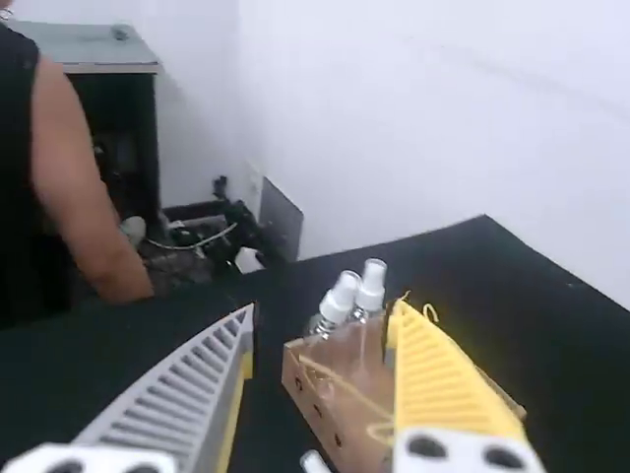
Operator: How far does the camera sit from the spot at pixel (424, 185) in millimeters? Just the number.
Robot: 911
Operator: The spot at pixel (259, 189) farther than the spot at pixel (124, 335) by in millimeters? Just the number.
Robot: 1228
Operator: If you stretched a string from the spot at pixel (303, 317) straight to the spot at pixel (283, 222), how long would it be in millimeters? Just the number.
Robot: 1050
